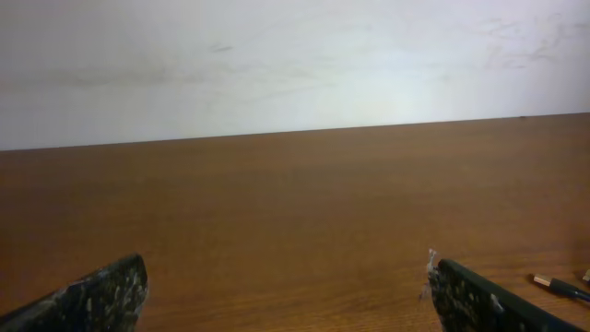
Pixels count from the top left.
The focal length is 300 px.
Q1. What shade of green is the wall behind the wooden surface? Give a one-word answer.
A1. White

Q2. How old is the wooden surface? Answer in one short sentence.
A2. I can't tell its age from the photo.

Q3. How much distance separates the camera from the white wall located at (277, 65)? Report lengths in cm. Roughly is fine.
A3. The depth is 58cm.

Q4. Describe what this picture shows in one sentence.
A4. A mostly bare brown wooden surface sits in front of a white wall, with dark gripper fingers at the bottom edge and a thin dark object with a light tip at the lower right.

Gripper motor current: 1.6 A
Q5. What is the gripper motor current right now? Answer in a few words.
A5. It is 1.6 A.

